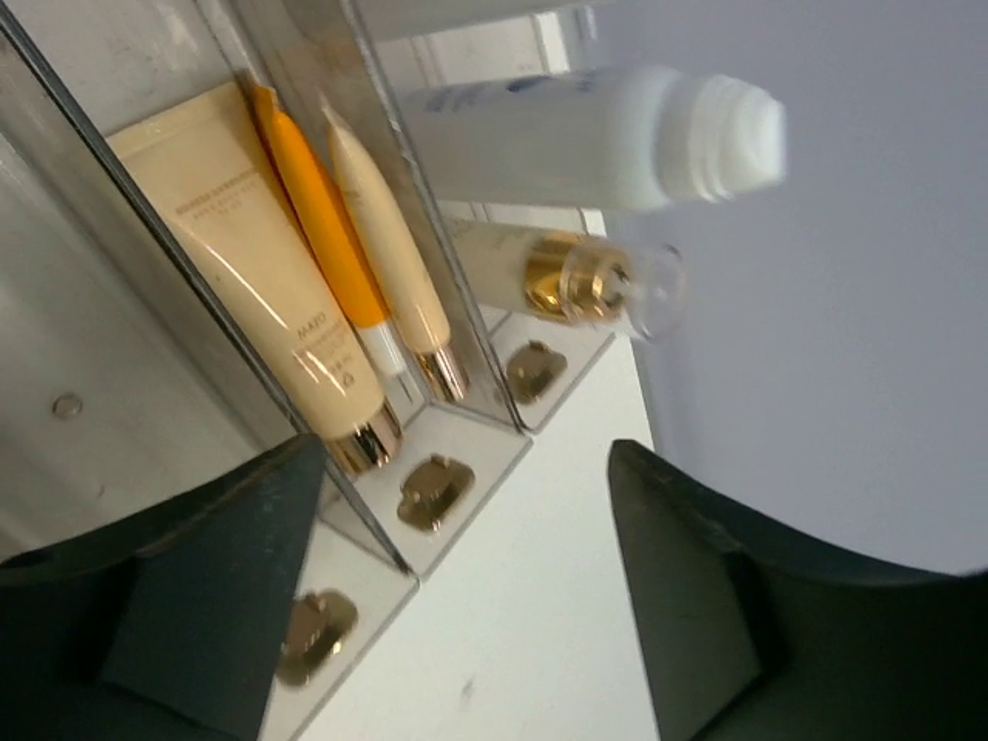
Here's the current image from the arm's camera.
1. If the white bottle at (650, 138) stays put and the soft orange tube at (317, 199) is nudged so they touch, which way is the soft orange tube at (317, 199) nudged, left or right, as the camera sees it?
Right
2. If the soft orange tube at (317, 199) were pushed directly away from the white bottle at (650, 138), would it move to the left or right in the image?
Left
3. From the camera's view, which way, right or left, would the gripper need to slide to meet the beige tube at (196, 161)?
Left
